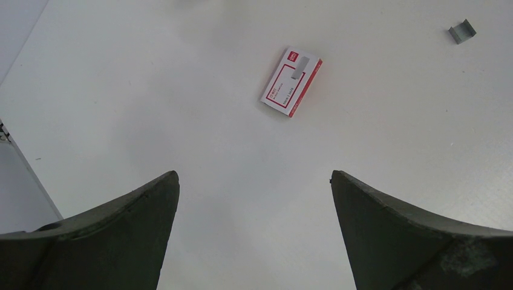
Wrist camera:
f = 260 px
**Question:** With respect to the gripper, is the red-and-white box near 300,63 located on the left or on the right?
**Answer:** Right

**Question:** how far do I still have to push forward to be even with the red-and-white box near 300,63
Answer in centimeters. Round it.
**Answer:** Roughly 17 centimeters

